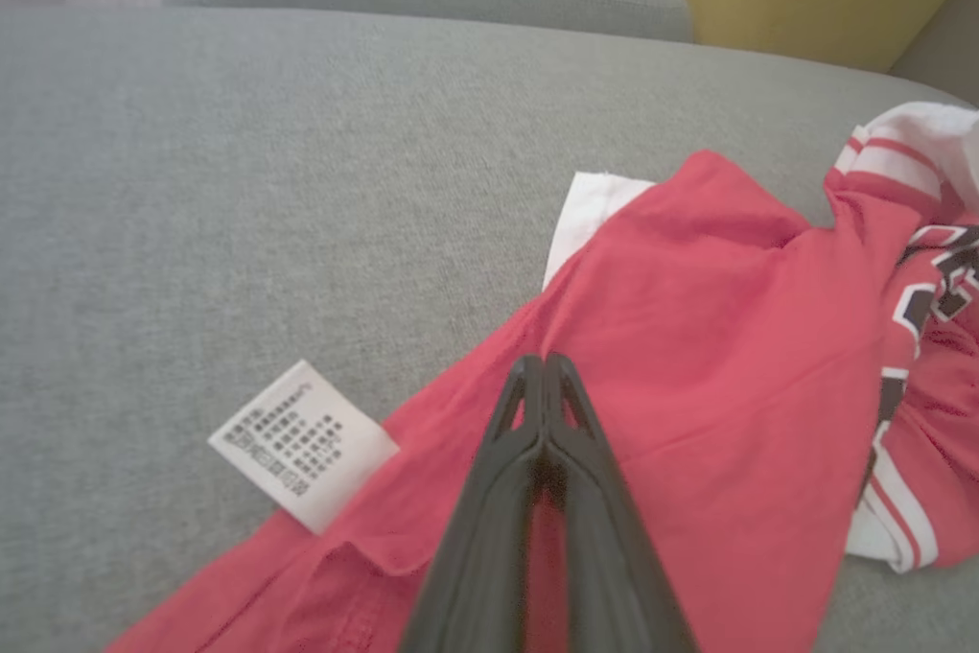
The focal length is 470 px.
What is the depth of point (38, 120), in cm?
16.0
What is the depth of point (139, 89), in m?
0.18
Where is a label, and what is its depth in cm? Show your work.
Position in the image: (303, 443)
Edge pixels: (254, 398), (356, 491)
Size in the image = √((356 - 254)² + (491 - 398)²) = 138 px
True size ≈ 3.1 cm
Distance = focal length × true size / size in the image = 470 × 3.1 / 138 = 10.6 cm
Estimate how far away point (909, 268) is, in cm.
15.4
